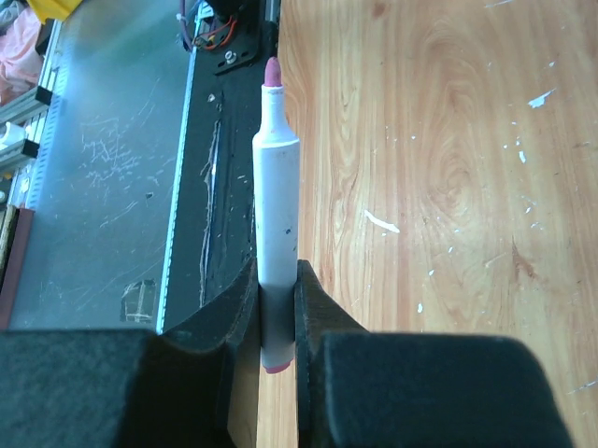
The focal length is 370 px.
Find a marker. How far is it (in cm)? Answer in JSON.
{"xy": [277, 145], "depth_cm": 8.8}
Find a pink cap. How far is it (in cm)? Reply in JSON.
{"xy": [273, 77], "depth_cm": 8.2}
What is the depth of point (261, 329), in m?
0.118
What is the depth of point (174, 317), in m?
0.372
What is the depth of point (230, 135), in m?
0.399
